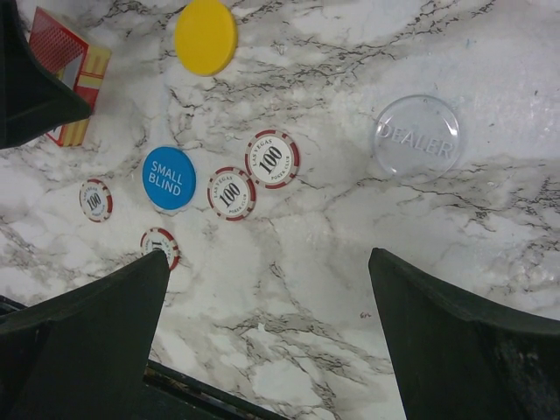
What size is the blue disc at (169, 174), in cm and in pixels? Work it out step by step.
Physical size ≈ 5.0 cm
Opposite edges: (169, 146), (169, 209)
Size in the image = 209 - 146 = 63 px
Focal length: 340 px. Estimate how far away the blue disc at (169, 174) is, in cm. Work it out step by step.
Distance = focal length × physical size / size in the image = 340 × 5.0 / 63 = 27.0 cm
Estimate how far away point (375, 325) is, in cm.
23.1
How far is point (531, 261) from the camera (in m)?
0.188
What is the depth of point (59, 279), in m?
0.361
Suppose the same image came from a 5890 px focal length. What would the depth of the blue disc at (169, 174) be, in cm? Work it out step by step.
Distance = focal length × physical size / size in the image = 5890 × 5.0 / 63 = 467.5 cm
